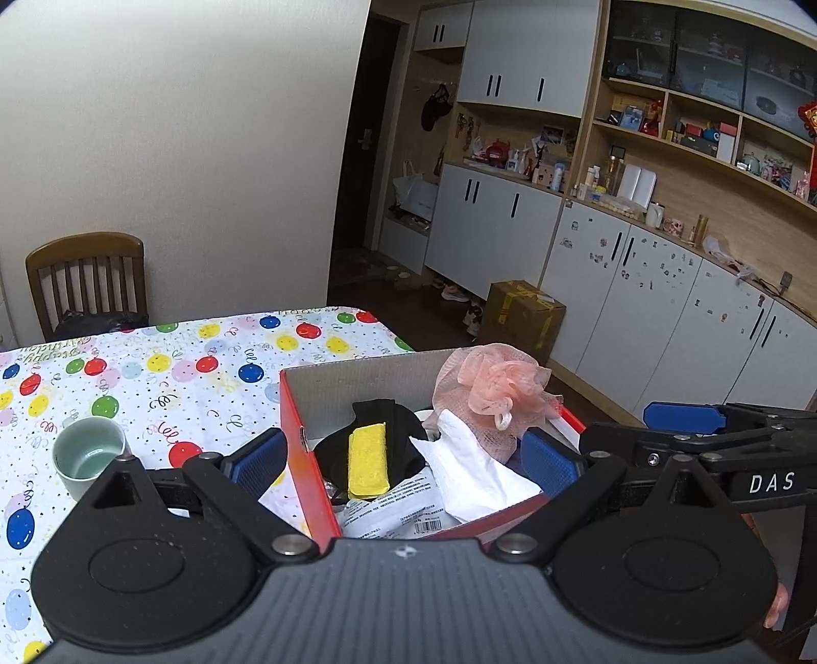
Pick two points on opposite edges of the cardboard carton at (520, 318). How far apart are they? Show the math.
Physical span ≈ 44.3 cm
Edges: (484, 307), (559, 331)
Apparent span = √((559 − 484)² + (331 − 307)²) = 79 px
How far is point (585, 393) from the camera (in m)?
1.957
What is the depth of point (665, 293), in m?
1.511
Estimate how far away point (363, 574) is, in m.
0.053
